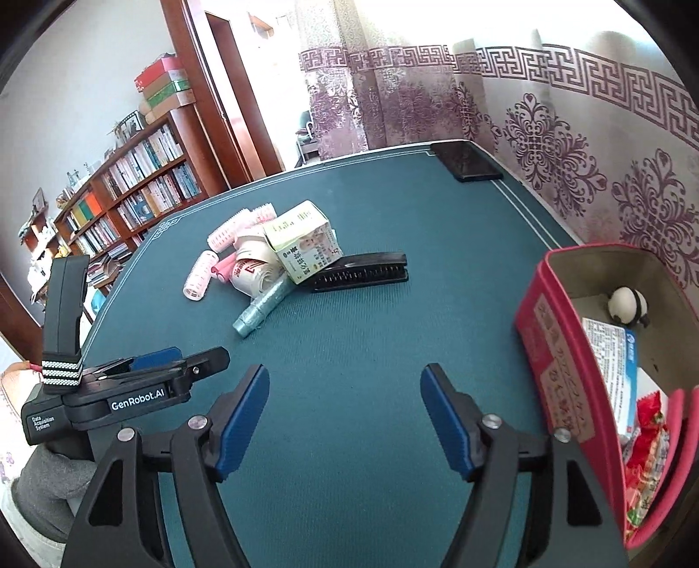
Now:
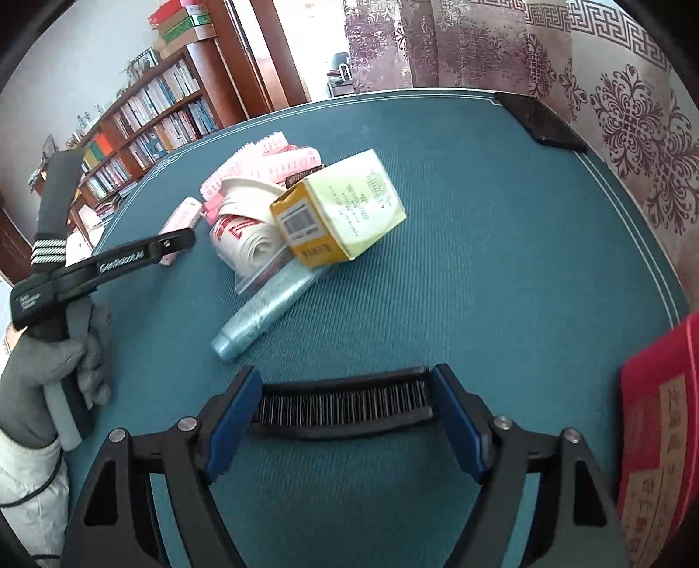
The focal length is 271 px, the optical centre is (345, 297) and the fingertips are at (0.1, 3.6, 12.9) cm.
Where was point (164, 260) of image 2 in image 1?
[192, 296]
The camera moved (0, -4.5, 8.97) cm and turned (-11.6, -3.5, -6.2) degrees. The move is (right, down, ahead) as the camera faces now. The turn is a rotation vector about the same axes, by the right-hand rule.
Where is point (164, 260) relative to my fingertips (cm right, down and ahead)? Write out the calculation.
In image 1: (192, 296)
Lens distortion: too large to triangulate
Estimated depth ≈ 20.4 cm
Right of the camera ≈ -16.4 cm
Down from the camera ≈ -3.4 cm
Offset = (right, down, depth) - fingertips = (-16.4, -3.4, 20.4) - (0.1, 3.6, 12.9) = (-16.5, -7.0, 7.5) cm
Between the fingers? no
